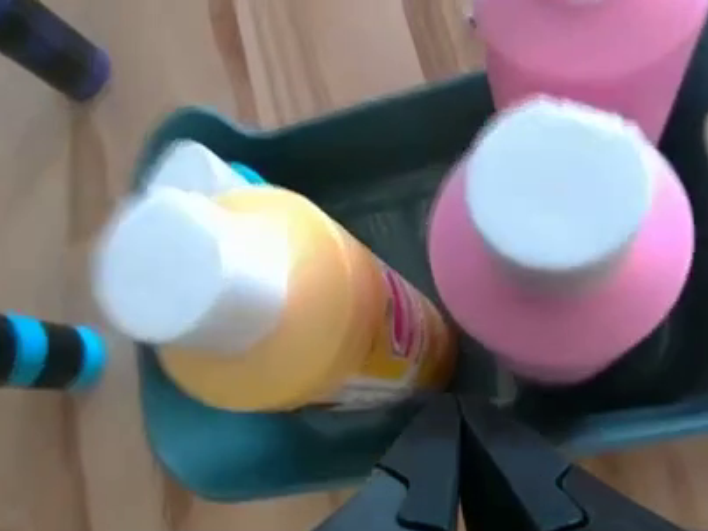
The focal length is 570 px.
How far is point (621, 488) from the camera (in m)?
0.224
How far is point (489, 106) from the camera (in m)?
0.226
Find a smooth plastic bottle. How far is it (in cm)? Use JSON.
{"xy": [587, 51], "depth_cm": 11.3}
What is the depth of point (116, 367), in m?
0.291
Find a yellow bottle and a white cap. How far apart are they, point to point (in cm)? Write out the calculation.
Yellow bottle: at (288, 326), depth ≈ 11.3 cm
White cap: at (191, 270), depth ≈ 9.6 cm
Difference across the image ≈ 1.6 cm
Depth difference = 11.3 - 9.6 = 1.7 cm
Distance = √(difference across the image² + depth difference²) = √(1.6² + 1.7²) = 2.3 cm
